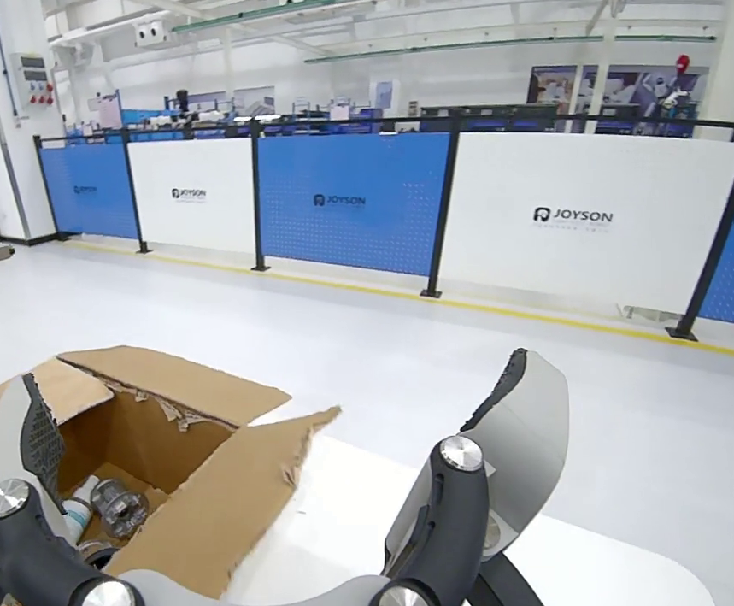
foreground pick, the surface at (x=41, y=557) vs the surface at (x=349, y=285) = the surface at (x=41, y=557)
foreground pick, the surface at (x=338, y=192) vs the surface at (x=631, y=451) = the surface at (x=631, y=451)
foreground pick, the surface at (x=177, y=21) vs the surface at (x=640, y=485) = the surface at (x=640, y=485)
depth reading for the surface at (x=139, y=79) = 5.1 m
the surface at (x=349, y=285) / the surface at (x=338, y=192) distance = 0.7 m
